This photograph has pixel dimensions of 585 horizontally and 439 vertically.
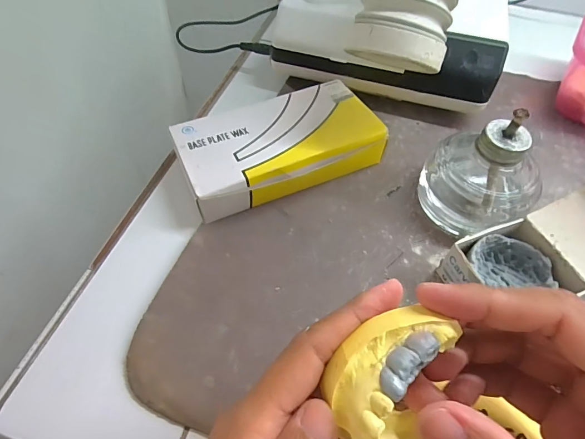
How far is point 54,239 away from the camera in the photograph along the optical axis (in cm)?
47.3

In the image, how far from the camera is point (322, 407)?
136 mm

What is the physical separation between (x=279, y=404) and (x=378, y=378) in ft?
0.124

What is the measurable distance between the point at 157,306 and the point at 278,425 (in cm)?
12.4

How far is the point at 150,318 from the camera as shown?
223 millimetres

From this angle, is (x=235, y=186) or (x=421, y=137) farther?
(x=421, y=137)

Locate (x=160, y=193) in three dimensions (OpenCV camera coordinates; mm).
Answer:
(-103, -21, 287)

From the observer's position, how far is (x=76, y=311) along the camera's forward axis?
23.1cm

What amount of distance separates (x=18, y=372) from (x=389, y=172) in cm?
28.1

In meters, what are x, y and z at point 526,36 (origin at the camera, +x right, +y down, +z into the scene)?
(0.288, -0.226, 0.455)

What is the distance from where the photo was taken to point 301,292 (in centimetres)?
23.8

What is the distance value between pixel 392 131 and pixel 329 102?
6.6cm

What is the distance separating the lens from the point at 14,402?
0.667 ft

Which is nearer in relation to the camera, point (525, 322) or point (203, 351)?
point (525, 322)

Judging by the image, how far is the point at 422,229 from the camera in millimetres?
269

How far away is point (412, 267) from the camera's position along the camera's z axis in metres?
0.252

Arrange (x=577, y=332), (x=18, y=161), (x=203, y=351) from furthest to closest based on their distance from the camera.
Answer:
1. (x=18, y=161)
2. (x=203, y=351)
3. (x=577, y=332)

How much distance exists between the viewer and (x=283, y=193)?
0.922 ft

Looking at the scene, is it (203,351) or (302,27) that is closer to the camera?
(203,351)

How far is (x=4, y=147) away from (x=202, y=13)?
314 mm

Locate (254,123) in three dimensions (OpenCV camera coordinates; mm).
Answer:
(-29, -74, 286)

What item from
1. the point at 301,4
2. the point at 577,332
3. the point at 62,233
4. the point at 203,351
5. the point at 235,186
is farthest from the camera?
the point at 62,233

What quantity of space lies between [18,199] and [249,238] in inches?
12.54
